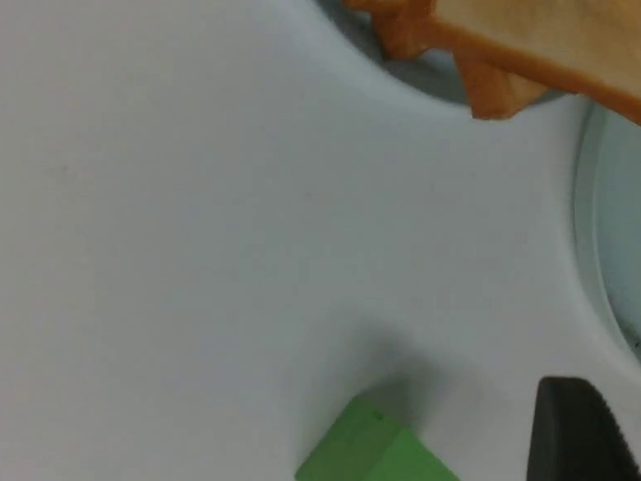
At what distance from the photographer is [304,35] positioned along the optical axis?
239mm

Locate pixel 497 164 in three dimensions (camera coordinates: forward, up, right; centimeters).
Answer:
(27.9, 2.9, 6.7)

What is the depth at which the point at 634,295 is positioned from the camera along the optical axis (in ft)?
1.042

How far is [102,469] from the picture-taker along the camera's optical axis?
8.72 inches

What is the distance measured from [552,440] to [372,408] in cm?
15.4

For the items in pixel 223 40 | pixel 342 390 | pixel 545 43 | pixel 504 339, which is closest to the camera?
pixel 545 43

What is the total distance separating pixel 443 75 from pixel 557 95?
0.042 meters

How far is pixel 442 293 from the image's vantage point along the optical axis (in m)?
0.272

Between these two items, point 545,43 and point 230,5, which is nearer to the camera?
point 545,43

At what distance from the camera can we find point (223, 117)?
0.752 feet

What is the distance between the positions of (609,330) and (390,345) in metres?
0.099

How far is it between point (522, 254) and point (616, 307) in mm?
59

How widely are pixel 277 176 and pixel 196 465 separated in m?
0.094

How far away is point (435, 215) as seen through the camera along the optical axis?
26.8 cm

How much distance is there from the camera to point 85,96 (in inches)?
8.32

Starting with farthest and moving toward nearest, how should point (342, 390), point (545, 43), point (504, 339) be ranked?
1. point (504, 339)
2. point (342, 390)
3. point (545, 43)

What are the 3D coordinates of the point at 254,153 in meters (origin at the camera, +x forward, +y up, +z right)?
(0.235, 0.027, -0.021)

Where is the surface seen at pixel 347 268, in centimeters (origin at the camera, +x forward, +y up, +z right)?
(25.3, -1.0, 0.9)

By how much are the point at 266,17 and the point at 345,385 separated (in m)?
0.124

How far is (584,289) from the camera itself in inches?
11.81

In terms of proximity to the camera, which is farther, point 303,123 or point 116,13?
point 303,123

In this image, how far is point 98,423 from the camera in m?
0.220
